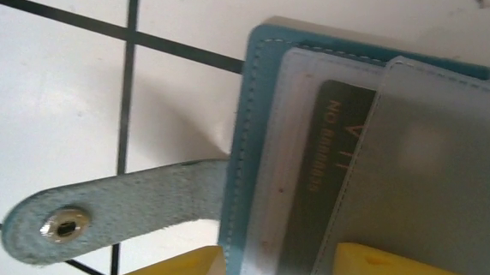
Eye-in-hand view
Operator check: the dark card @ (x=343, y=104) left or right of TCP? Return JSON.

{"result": "right"}

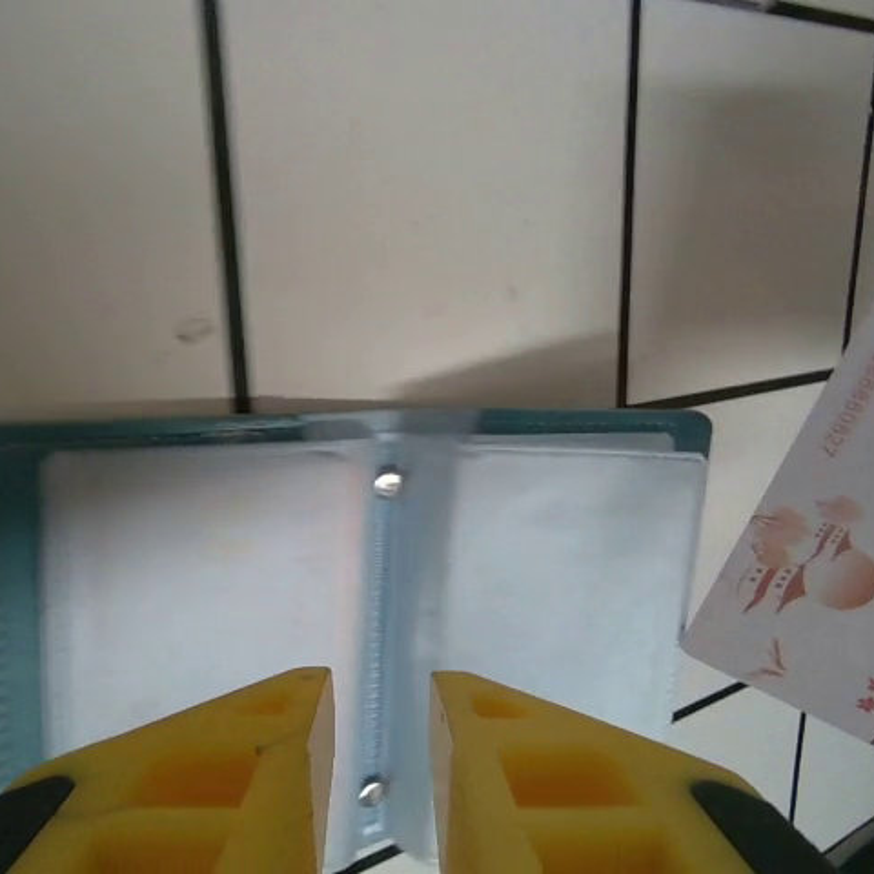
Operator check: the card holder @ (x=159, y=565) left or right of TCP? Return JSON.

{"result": "left"}

